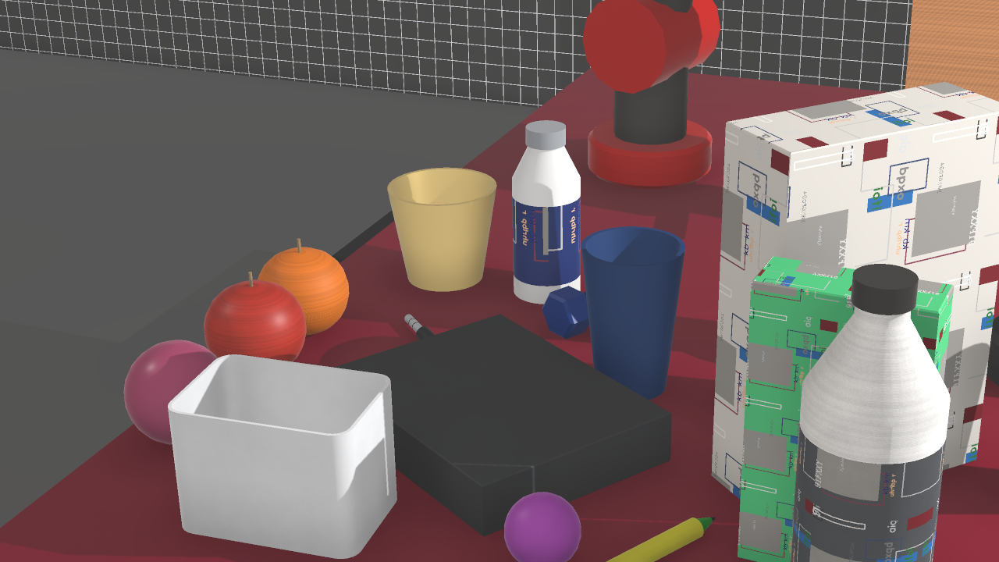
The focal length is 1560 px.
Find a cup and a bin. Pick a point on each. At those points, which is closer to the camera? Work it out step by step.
Cup: pixel (443, 230), depth ≈ 118.2 cm
Bin: pixel (284, 464), depth ≈ 86.5 cm
Compare the depths: 86.5 < 118.2
Answer: bin
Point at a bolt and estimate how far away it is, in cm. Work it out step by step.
Location: (567, 312)
Edge pixels: (560, 289), (575, 335)
Size in pixels = sqrt((575 - 560)^2 + (335 - 289)^2) = 48 px
Physical size ≈ 3.5 cm
Distance = focal length * physical size / size in pixels = 1560 * 3.5 / 48 = 113.8 cm
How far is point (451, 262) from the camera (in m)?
1.198
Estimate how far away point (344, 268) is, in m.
1.257
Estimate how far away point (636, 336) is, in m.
1.017
